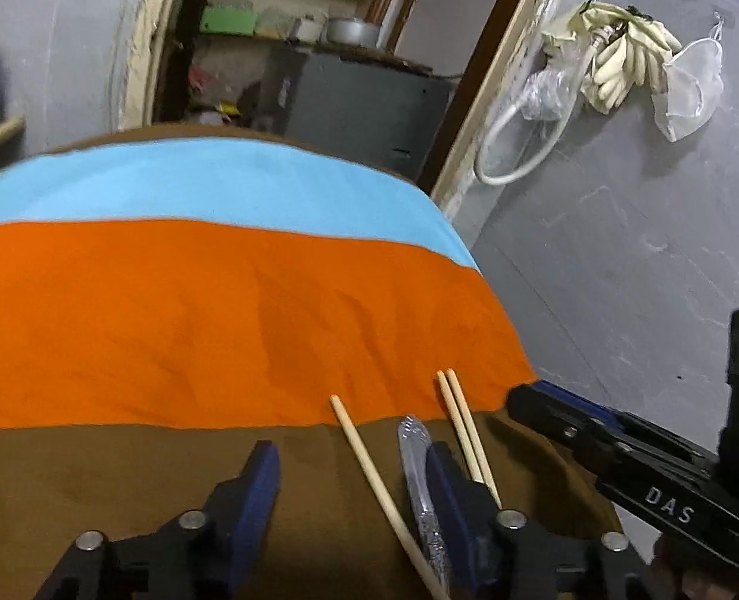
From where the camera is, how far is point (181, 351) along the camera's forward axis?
0.488ft

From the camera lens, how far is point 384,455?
0.477ft

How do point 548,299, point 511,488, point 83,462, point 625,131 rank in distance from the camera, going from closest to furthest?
1. point 83,462
2. point 511,488
3. point 625,131
4. point 548,299

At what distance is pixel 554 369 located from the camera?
2.301 feet

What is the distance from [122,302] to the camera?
6.08 inches

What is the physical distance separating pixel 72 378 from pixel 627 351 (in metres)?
0.744

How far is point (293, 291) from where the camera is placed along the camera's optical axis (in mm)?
205

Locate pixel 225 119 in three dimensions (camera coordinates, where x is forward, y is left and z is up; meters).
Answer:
(1.416, 0.620, 0.835)

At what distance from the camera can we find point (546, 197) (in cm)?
73.7

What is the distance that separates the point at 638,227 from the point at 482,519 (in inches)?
27.12

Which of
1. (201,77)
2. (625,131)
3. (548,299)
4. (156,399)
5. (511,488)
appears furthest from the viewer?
(201,77)

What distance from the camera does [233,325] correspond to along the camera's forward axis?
171mm

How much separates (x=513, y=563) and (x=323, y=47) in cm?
143.2

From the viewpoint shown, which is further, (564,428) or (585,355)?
(585,355)

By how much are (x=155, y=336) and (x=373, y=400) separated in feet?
0.353

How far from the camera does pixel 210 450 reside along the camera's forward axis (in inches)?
4.74

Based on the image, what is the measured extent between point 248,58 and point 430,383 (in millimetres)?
1921

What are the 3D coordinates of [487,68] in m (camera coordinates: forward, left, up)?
(0.699, -0.274, 0.550)

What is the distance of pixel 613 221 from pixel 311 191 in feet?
1.945

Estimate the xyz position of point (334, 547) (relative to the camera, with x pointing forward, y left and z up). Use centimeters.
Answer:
(10.7, 1.2, -8.6)

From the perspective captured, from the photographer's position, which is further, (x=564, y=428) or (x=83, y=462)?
(x=564, y=428)

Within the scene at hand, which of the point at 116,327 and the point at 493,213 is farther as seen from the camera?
the point at 493,213

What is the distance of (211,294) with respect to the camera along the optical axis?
180 mm
